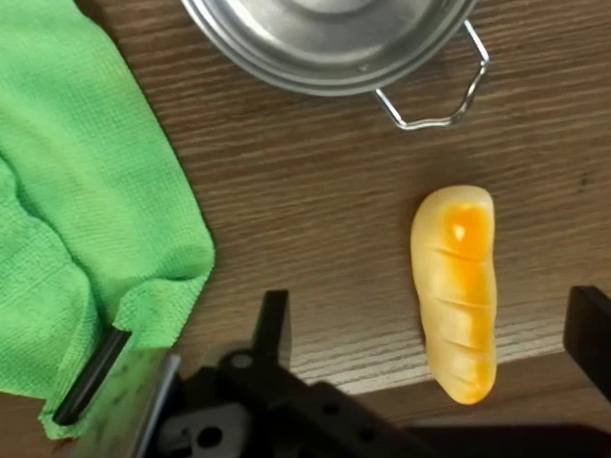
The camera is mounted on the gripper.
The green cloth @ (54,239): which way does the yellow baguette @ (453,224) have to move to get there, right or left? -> Left
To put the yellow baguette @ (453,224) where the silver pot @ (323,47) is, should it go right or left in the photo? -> Left
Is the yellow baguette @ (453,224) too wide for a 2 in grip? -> No
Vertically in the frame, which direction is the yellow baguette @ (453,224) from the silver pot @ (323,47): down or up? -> Down
